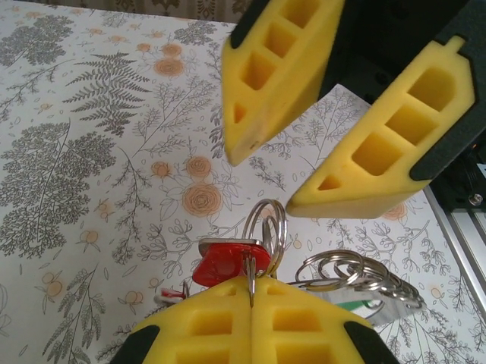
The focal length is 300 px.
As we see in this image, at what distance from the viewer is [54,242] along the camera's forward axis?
0.829 feet

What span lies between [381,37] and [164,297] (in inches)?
9.04

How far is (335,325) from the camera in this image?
0.203ft

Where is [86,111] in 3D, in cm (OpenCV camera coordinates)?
(-18.6, -8.3, 34.2)

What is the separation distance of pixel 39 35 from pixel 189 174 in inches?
12.43

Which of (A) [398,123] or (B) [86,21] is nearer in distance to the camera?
(A) [398,123]

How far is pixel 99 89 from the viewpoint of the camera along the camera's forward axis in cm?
36.4

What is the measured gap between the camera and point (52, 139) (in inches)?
12.33

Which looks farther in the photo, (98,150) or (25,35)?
(25,35)

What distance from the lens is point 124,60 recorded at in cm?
40.2

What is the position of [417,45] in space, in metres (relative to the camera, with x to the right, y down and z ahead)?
(0.064, -0.051, 0.109)

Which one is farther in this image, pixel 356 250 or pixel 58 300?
pixel 356 250

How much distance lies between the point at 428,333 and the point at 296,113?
24.3 centimetres

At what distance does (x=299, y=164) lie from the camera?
340mm

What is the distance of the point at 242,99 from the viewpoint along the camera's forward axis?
0.10 m

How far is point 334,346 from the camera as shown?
0.06 metres

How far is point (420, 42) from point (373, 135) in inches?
2.04
